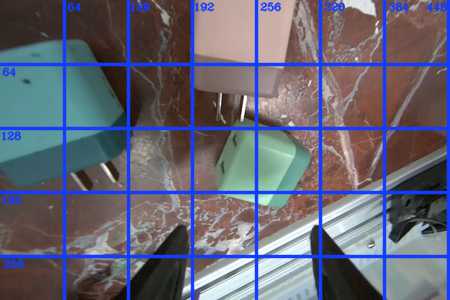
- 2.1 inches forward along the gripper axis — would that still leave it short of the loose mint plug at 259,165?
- no
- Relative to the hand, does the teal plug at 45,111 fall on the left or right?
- left
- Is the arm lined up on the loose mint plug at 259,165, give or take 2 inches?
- yes
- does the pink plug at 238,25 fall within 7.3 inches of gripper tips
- yes
